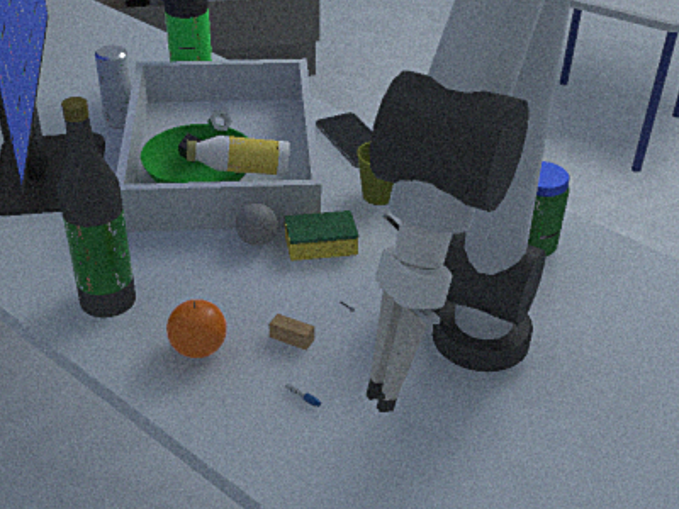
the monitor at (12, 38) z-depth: 4 feet
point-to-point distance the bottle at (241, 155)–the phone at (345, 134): 1 foot
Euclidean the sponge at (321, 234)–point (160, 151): 1 foot
